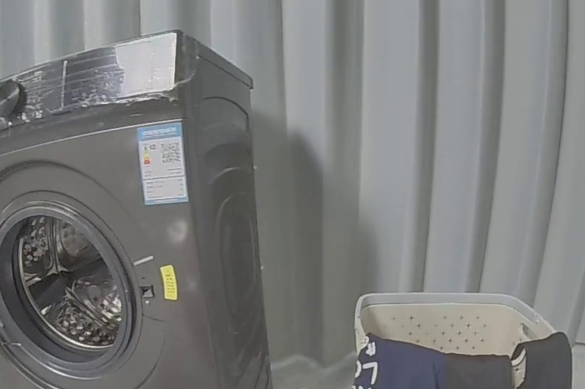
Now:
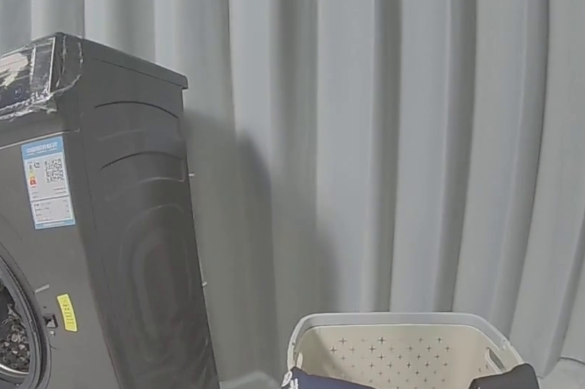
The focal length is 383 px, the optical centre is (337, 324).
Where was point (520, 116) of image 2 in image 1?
[543, 122]
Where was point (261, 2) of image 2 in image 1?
[316, 12]
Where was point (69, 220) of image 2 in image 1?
[182, 197]
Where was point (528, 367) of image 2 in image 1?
[561, 335]
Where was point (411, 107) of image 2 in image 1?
[448, 112]
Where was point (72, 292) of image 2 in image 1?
[176, 264]
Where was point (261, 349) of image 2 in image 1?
[304, 332]
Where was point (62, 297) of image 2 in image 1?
[166, 267]
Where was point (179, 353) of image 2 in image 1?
[247, 328]
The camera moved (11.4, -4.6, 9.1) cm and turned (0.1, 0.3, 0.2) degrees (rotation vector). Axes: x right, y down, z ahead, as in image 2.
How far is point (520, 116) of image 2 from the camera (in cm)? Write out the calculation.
Match in image 1: (543, 122)
Lens distortion: too large to triangulate
Depth ≈ 81.3 cm
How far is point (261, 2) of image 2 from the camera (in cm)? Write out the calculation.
Match in image 1: (316, 12)
Lens distortion: too large to triangulate
Depth ≈ 69.9 cm
